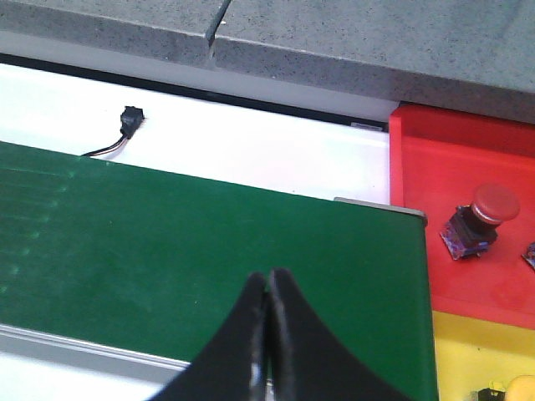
Guess how far the red button seen at 496,205 is from the lens. Answer in centimetres.
33.7
Guess how far the red tray seen at 446,152 is from the lens. Answer in centimetres.
47.1
For alignment with the red tray seen at 446,152, what lateral step should the arm take? Answer in centimetres. Use signs: + is right.
+20.7
Which way to the red button seen at 496,205 from the tool tip, left or right?
right
